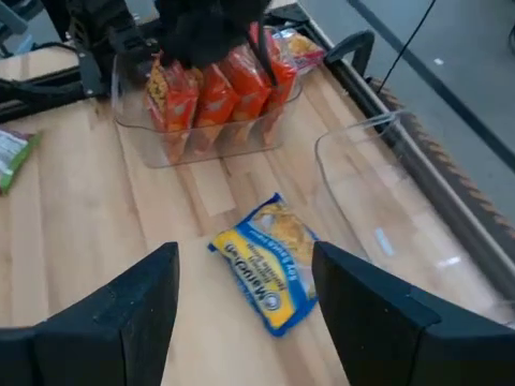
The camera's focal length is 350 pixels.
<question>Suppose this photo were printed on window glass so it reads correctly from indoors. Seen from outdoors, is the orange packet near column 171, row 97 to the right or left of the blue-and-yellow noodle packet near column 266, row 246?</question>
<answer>Right.</answer>
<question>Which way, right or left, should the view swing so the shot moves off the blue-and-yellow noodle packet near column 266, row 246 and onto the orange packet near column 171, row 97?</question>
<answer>Left.</answer>
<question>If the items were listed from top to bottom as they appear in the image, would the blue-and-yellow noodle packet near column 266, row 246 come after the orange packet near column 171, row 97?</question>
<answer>Yes.</answer>
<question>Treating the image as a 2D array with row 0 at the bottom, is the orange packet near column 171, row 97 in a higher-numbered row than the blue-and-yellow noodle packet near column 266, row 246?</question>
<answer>Yes.</answer>
